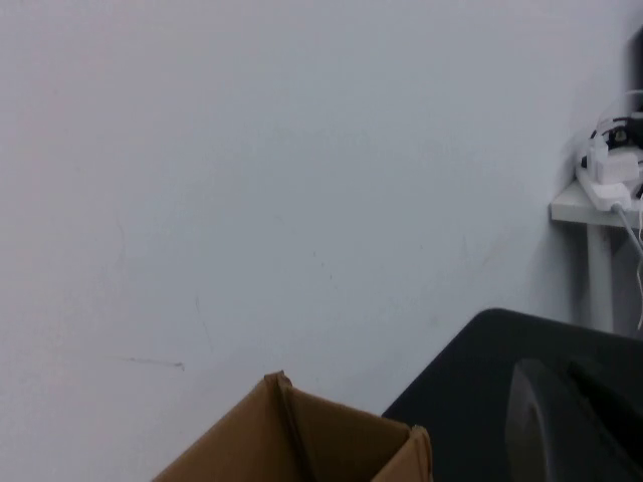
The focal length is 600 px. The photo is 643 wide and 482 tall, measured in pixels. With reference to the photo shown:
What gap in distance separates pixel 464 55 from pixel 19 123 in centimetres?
64.1

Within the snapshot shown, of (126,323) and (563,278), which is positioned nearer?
(126,323)

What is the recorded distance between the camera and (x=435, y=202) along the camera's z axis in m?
0.903

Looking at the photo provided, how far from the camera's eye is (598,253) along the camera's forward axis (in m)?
1.272

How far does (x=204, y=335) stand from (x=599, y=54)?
104.5cm

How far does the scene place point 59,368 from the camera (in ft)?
1.710

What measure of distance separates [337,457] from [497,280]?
1.787 feet

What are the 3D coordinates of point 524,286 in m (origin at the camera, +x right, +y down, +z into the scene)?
(0.402, 0.073, 1.183)

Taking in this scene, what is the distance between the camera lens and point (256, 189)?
0.646m

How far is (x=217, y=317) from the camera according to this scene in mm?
638

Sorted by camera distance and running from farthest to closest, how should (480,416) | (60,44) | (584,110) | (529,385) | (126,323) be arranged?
(584,110), (480,416), (126,323), (60,44), (529,385)

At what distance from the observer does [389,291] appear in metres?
0.857

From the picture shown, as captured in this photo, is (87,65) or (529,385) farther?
(87,65)

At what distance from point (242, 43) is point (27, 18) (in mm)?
205

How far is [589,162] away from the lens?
1.207 metres

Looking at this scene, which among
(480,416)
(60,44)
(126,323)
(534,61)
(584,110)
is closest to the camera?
(60,44)

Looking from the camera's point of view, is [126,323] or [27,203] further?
[126,323]

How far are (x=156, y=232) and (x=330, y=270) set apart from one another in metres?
0.255

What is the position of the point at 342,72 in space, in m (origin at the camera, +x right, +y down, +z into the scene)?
(0.029, -0.206, 0.711)

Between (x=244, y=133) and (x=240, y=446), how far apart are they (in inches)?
13.39

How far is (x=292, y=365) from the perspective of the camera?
0.737 metres

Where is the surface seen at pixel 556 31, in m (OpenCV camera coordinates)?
(0.424, -0.387, 1.087)

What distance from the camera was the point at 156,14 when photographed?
1.742ft
